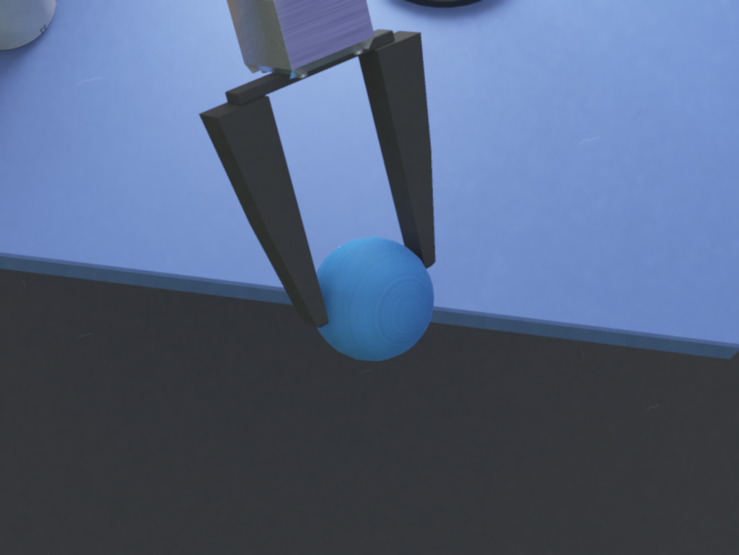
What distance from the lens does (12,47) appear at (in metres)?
0.82

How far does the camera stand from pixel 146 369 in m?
1.44

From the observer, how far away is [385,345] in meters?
0.59

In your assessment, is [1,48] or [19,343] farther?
[19,343]

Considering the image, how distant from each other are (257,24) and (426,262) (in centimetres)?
16.3

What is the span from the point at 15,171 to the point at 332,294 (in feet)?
1.04

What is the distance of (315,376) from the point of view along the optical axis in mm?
1435

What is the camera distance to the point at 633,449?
1.41 metres

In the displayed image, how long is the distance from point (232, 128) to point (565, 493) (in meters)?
0.97

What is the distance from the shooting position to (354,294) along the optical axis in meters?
0.58

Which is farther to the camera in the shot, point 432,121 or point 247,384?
point 247,384

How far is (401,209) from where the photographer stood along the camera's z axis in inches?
24.35

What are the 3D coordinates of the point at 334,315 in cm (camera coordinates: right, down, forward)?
(-1.8, 2.0, 59.1)

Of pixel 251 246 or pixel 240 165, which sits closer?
pixel 240 165

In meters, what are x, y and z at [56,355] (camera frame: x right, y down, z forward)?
(-0.394, 0.098, 1.439)

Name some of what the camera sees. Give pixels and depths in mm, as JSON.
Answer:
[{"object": "ball", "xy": [374, 298], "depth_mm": 584}]

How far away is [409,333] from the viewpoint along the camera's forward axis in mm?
596

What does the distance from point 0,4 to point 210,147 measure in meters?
0.17
